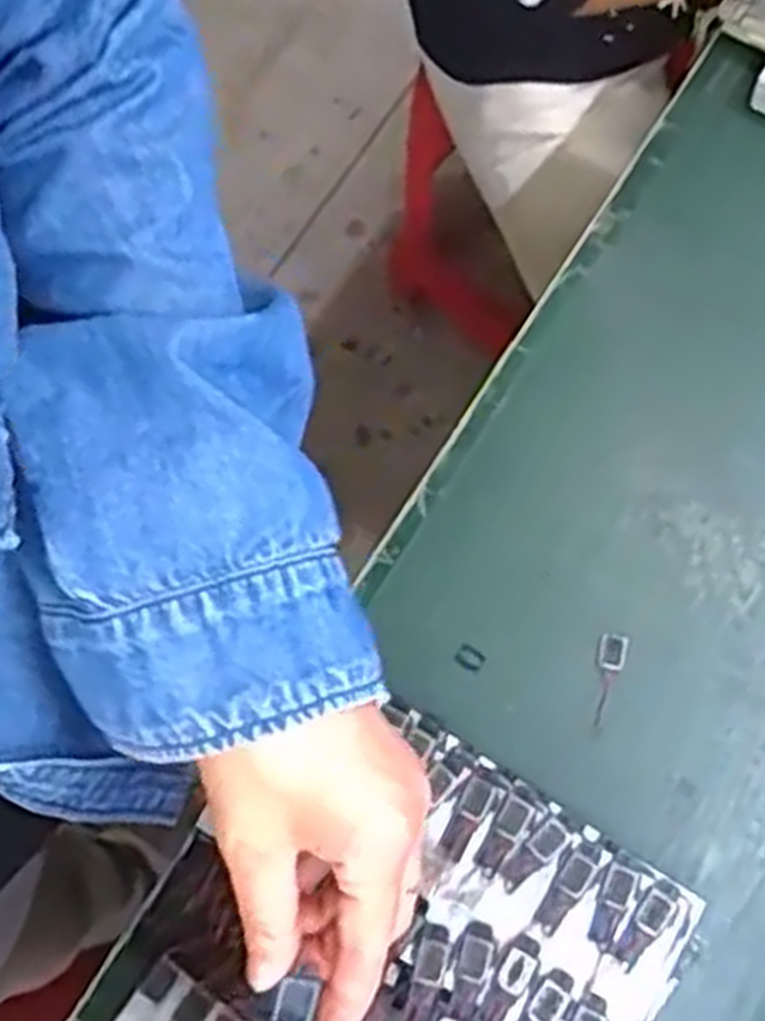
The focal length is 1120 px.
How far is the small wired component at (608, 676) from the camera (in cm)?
54.5
